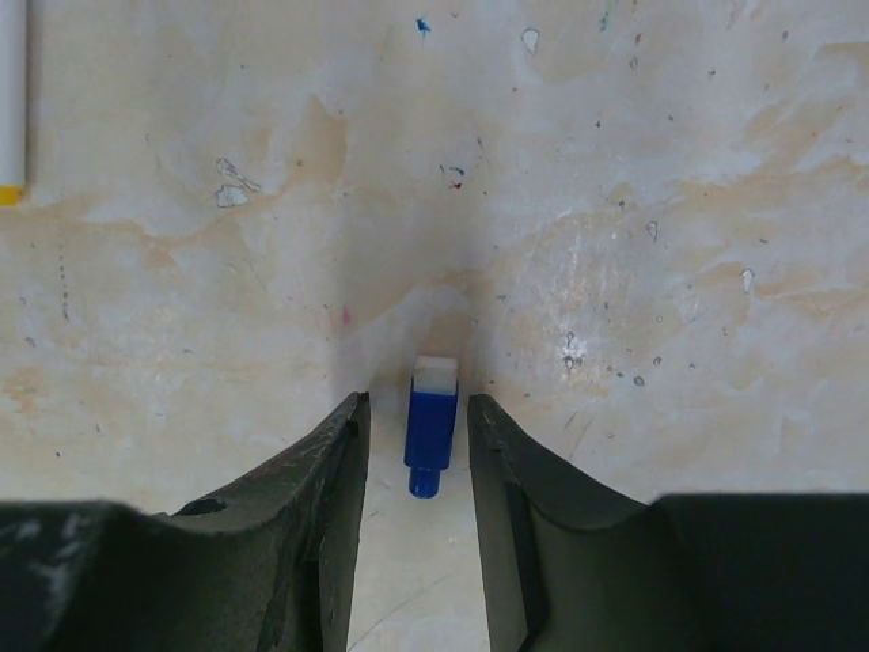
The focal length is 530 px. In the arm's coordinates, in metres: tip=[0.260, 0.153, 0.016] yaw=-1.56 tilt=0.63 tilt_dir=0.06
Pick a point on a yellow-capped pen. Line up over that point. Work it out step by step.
Yellow-capped pen: pixel (10, 169)
Where the gripper would land: (421, 402)
Gap right in the image ~ -0.101 m
Gap up in the image ~ 0.061 m
Image right, in the arm's axes = (cos(yaw), sin(yaw)) = (cos(-1.56), sin(-1.56)) = (0.011, -1.000)
Image up, in the arm's axes = (-sin(yaw), cos(yaw)) = (1.000, 0.011)
Move = gap right * image right + gap up * image up = -0.101 * (0.011, -1.000) + 0.061 * (1.000, 0.011) = (0.060, 0.102) m
Goal = tip + move = (0.260, 0.153) + (0.060, 0.102) = (0.320, 0.255) m
Distance to move = sqrt(0.060**2 + 0.102**2) = 0.118 m
Lined up to begin with (within 0.02 m)? 0.118 >= 0.02, so no
